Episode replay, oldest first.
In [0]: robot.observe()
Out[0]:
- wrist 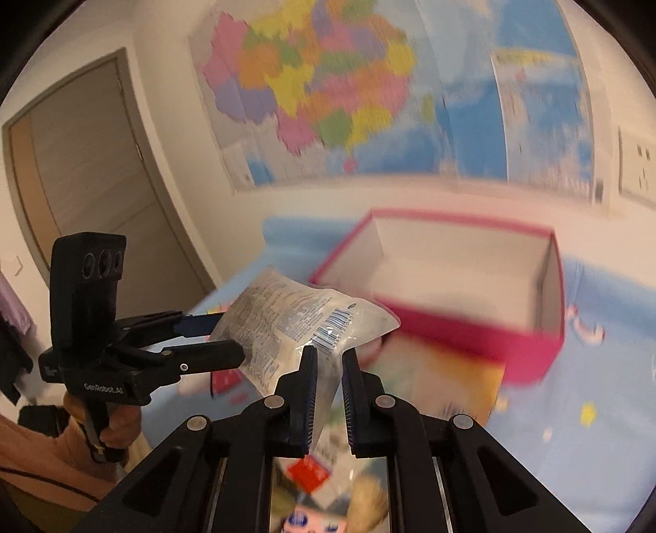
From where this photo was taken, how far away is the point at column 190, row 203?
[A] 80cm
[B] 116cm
[B] 116cm

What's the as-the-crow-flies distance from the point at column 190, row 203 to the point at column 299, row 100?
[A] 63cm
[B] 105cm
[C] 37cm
[B] 105cm

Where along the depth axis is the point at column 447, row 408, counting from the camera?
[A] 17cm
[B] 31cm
[A] 17cm

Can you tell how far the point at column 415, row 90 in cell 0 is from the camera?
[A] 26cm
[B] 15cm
[A] 26cm

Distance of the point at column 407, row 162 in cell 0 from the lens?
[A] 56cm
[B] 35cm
[B] 35cm

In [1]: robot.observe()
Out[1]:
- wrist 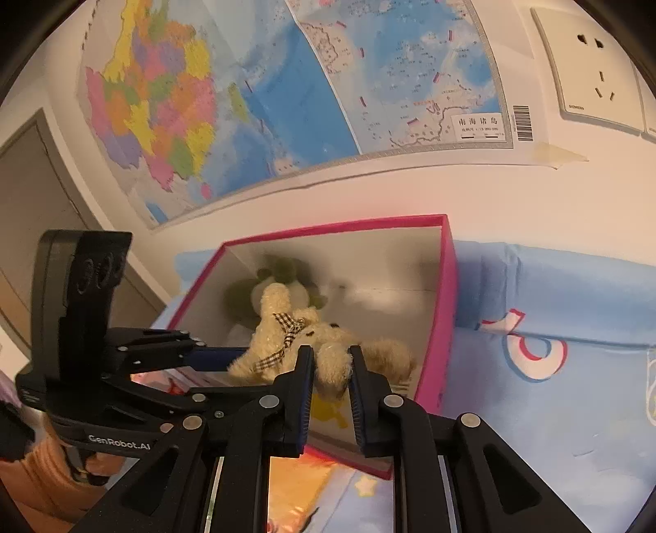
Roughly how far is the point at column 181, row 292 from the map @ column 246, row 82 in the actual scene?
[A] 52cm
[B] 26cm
[A] 52cm

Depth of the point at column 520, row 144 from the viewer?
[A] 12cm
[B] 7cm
[A] 12cm

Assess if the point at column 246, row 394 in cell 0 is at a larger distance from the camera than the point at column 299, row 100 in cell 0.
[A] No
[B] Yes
[A] No

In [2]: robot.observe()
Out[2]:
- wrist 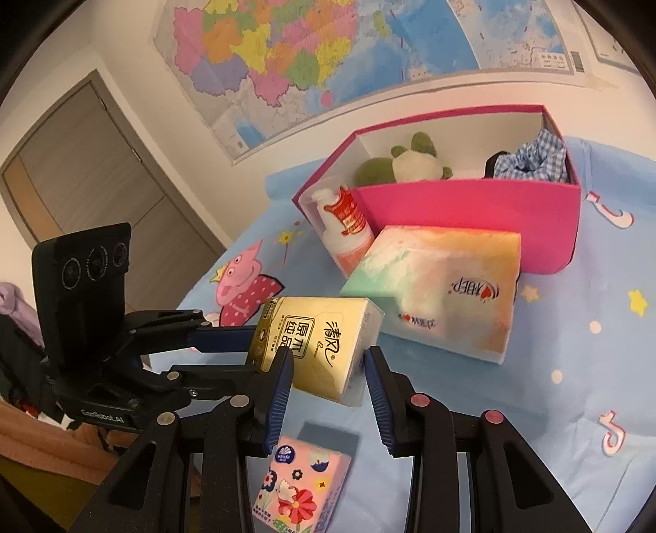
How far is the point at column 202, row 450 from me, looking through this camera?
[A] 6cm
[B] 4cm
[A] 6cm

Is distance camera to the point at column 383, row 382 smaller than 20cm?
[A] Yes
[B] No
[A] Yes

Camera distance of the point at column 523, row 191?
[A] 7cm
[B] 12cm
[B] 12cm

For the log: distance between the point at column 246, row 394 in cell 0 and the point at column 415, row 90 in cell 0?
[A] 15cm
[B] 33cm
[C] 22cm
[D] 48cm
[D] 48cm

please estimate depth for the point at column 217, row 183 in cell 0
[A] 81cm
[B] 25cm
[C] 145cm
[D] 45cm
[A] 81cm

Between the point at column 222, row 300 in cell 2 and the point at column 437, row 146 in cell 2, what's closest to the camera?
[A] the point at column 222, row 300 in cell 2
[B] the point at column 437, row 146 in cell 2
[B] the point at column 437, row 146 in cell 2

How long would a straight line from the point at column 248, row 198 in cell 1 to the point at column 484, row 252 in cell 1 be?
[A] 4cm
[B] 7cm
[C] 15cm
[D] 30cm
[D] 30cm

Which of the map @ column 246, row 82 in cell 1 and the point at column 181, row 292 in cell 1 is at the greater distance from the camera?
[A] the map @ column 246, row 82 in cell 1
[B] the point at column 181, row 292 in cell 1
[B] the point at column 181, row 292 in cell 1

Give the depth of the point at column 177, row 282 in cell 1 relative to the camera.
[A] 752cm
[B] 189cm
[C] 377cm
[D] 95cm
[D] 95cm

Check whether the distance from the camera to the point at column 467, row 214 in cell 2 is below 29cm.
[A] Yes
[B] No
[A] Yes

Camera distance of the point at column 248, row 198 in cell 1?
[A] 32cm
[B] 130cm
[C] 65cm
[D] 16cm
[A] 32cm

